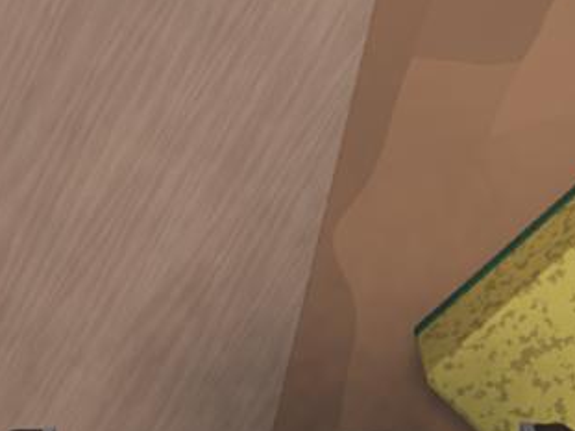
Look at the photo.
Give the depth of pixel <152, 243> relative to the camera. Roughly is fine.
approximately 11 in

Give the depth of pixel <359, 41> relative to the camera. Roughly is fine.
approximately 10 in

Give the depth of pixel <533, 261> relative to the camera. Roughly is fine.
approximately 10 in

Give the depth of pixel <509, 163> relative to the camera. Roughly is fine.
approximately 10 in

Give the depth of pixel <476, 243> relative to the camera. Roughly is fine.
approximately 11 in

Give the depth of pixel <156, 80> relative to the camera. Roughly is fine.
approximately 10 in

